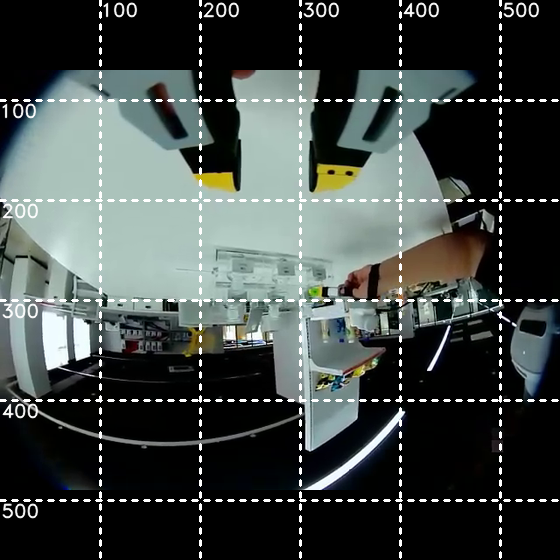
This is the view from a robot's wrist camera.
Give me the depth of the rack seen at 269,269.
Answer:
44.5 cm.
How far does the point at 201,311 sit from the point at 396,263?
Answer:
113.2 cm.
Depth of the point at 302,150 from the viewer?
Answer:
15.9 cm.
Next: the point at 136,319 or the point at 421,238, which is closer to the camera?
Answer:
The point at 421,238.
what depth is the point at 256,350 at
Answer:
568.9 cm.
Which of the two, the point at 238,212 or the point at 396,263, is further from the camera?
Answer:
The point at 396,263.
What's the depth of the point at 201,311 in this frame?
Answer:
115.2 cm.
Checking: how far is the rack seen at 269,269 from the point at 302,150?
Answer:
31.1 cm.
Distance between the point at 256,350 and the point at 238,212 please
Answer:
595.8 cm.
